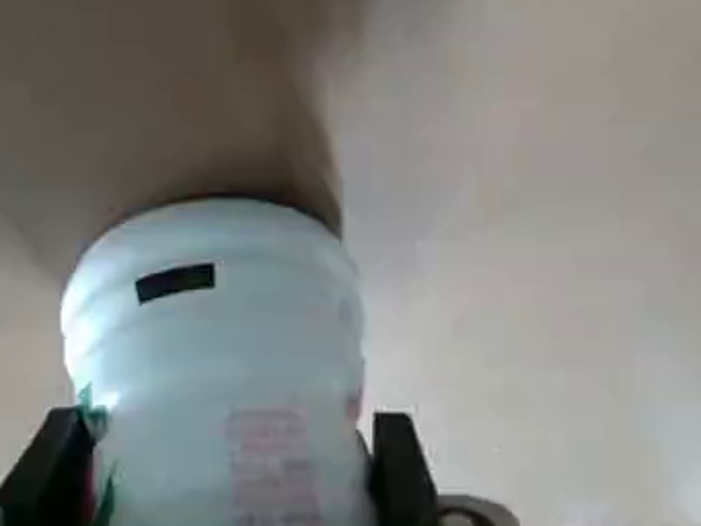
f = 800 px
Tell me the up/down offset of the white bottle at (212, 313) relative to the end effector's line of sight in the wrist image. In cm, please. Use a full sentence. The vertical component of the white bottle at (212, 313)'s offset from the gripper axis, in the wrist image, is 3.0cm up.
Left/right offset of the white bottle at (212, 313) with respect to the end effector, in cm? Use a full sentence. The left/right gap between the gripper fingers and the white bottle at (212, 313) measures 0.3cm to the left.
